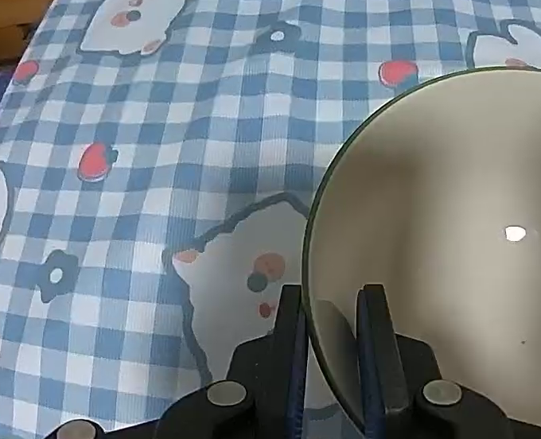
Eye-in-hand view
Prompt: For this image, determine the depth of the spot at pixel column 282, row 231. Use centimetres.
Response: 23.4 cm, roughly.

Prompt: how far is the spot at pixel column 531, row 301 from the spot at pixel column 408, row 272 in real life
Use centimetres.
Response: About 4.7 cm apart.

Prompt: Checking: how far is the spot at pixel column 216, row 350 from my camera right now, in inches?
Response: I'd say 8.5 in.

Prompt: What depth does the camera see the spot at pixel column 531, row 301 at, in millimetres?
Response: Looks like 149 mm.

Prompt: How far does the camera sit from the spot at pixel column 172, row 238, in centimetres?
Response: Roughly 24.0 cm.

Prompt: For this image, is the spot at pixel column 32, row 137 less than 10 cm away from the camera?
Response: no

